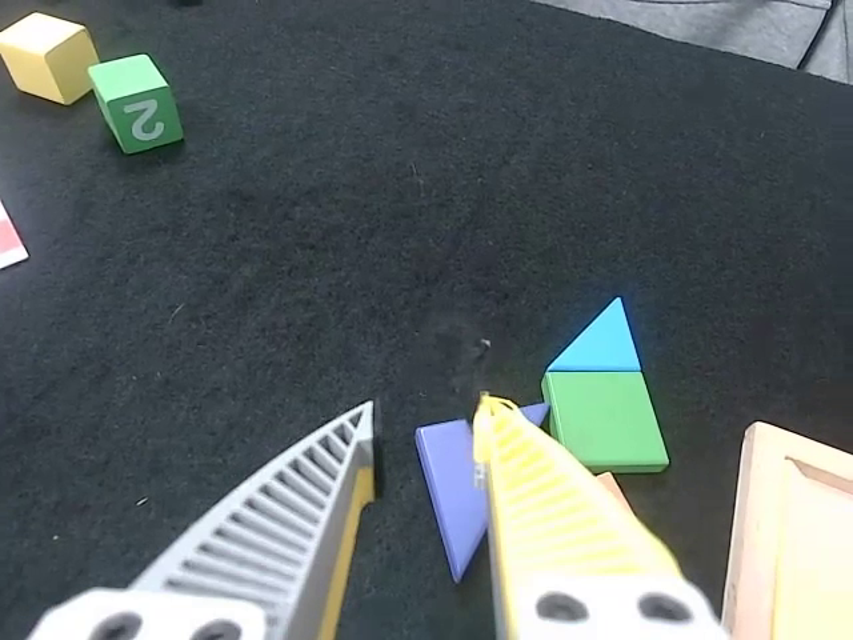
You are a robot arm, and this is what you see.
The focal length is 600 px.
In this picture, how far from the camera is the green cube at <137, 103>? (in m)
0.257m.
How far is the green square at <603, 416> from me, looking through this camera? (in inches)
7.8in.
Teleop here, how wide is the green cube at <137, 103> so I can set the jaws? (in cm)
3.1cm.
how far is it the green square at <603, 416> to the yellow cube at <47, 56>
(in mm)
273mm.
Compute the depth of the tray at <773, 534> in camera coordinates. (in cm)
18.1cm.
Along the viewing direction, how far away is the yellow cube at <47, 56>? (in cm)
26.5cm.
